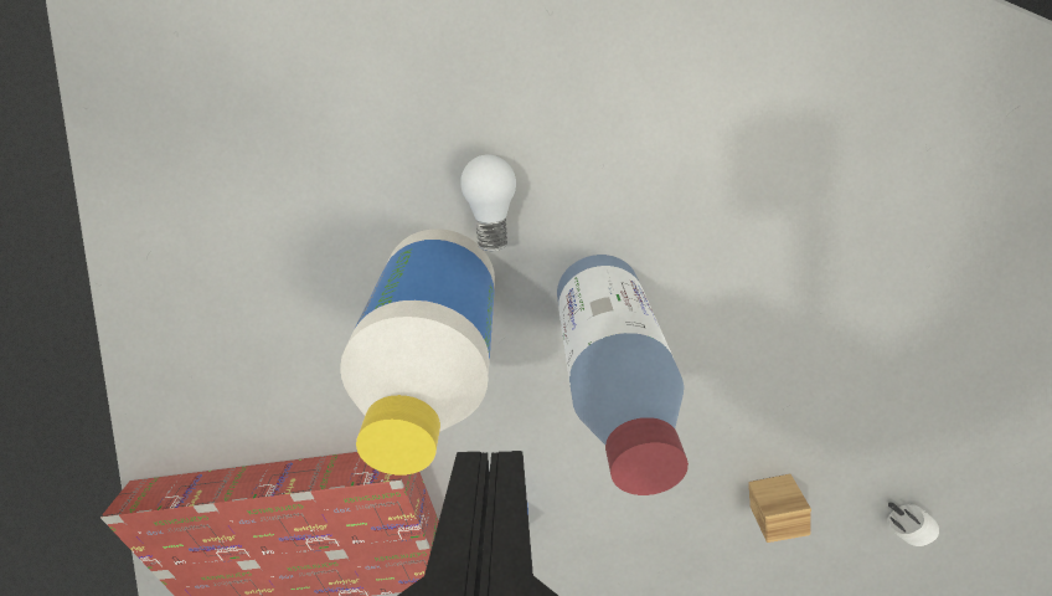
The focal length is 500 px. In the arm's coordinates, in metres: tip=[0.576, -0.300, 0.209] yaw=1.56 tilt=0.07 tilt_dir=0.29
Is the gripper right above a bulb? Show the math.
Bulb: at (489, 198)
Going straight down, the gripper lands at: (504, 207)
Gap right in the picture ~ -0.007 m
Gap up in the picture ~ 0.007 m
Picture right, in the arm's axes = (cos(yaw), sin(yaw)) = (cos(1.56), sin(1.56)) = (0.011, 1.000)
Picture up, in the arm's axes = (-sin(yaw), cos(yaw)) = (-1.000, 0.011)
Move = gap right * picture right + gap up * picture up = -0.007 * (0.011, 1.000) + 0.007 * (-1.000, 0.011) = (-0.007, -0.007) m
Goal = tip + move = (0.576, -0.300) + (-0.007, -0.007) = (0.569, -0.307) m
Distance to move = sqrt((-0.007)**2 + (-0.007)**2) = 0.010 m
Lined up (within 0.02 m)? 0.010 < 0.02, so yes
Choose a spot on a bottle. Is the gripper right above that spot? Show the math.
Bottle: at (421, 349)
Going straight down, the gripper lands at: (504, 207)
Gap right in the picture ~ -0.034 m
Gap up in the picture ~ -0.030 m
Picture right, in the arm's axes = (cos(yaw), sin(yaw)) = (cos(1.56), sin(1.56)) = (0.011, 1.000)
Picture up, in the arm's axes = (-sin(yaw), cos(yaw)) = (-1.000, 0.011)
Move = gap right * picture right + gap up * picture up = -0.034 * (0.011, 1.000) + (-0.030) * (-1.000, 0.011) = (0.030, -0.034) m
Goal = tip + move = (0.576, -0.300) + (0.030, -0.034) = (0.606, -0.334) m
Distance to move = sqrt(0.030**2 + (-0.034)**2) = 0.045 m
Lined up (within 0.02 m)? 0.045 >= 0.02, so no
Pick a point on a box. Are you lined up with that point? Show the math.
Box: at (279, 529)
Going straight down, the gripper lands at: (504, 207)
Gap right in the picture ~ -0.179 m
Gap up in the picture ~ -0.245 m
Picture right, in the arm's axes = (cos(yaw), sin(yaw)) = (cos(1.56), sin(1.56)) = (0.011, 1.000)
Picture up, in the arm's axes = (-sin(yaw), cos(yaw)) = (-1.000, 0.011)
Move = gap right * picture right + gap up * picture up = -0.179 * (0.011, 1.000) + (-0.245) * (-1.000, 0.011) = (0.243, -0.182) m
Goal = tip + move = (0.576, -0.300) + (0.243, -0.182) = (0.819, -0.482) m
Distance to move = sqrt(0.243**2 + (-0.182)**2) = 0.304 m
Lined up (within 0.02 m)? 0.304 >= 0.02, so no
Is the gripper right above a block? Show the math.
Block: at (779, 508)
Going straight down, the gripper lands at: (504, 207)
Gap right in the picture ~ 0.200 m
Gap up in the picture ~ -0.247 m
Picture right, in the arm's axes = (cos(yaw), sin(yaw)) = (cos(1.56), sin(1.56)) = (0.011, 1.000)
Picture up, in the arm's axes = (-sin(yaw), cos(yaw)) = (-1.000, 0.011)
Move = gap right * picture right + gap up * picture up = 0.200 * (0.011, 1.000) + (-0.247) * (-1.000, 0.011) = (0.249, 0.197) m
Goal = tip + move = (0.576, -0.300) + (0.249, 0.197) = (0.825, -0.103) m
Distance to move = sqrt(0.249**2 + 0.197**2) = 0.318 m
Lined up (within 0.02 m)? 0.318 >= 0.02, so no
